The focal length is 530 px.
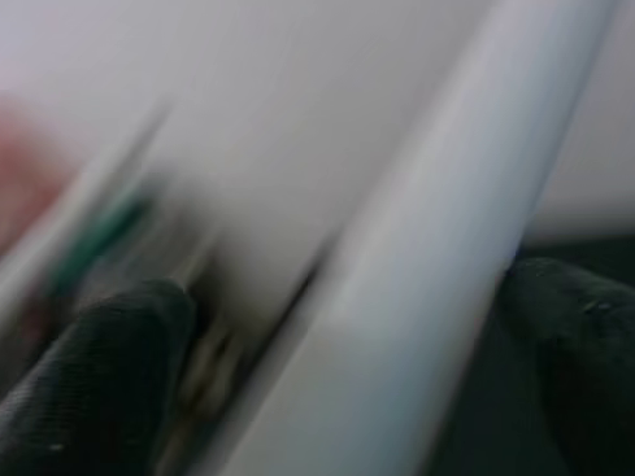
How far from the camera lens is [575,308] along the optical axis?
7.5 centimetres

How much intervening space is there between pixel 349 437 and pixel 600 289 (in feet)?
0.14

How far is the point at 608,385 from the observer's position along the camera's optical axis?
0.222ft

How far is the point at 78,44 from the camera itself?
85.1cm

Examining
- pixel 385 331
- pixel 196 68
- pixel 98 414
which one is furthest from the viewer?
pixel 196 68

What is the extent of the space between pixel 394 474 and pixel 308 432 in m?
0.02

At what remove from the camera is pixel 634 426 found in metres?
0.06

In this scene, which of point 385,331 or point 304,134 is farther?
point 304,134

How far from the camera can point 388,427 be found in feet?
0.28

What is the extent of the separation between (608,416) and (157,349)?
65 mm

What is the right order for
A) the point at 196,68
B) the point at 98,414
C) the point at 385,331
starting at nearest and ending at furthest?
the point at 98,414 < the point at 385,331 < the point at 196,68

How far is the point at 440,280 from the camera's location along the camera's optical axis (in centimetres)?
9.5

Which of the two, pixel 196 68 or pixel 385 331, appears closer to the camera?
pixel 385 331

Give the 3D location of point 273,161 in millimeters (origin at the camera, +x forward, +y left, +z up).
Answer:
(877, 73, 127)

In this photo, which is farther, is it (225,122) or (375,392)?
(225,122)

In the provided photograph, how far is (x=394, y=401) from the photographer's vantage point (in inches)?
3.37

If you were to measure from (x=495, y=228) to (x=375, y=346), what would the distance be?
0.03 meters

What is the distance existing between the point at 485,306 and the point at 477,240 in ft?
0.04

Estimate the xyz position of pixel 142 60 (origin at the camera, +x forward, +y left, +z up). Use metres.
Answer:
(0.835, 0.280, 0.284)

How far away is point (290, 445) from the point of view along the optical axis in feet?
0.26

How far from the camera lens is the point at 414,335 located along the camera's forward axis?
0.09 metres

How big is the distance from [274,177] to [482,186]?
0.80m

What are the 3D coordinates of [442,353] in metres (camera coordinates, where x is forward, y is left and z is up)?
(0.091, -0.021, -0.020)
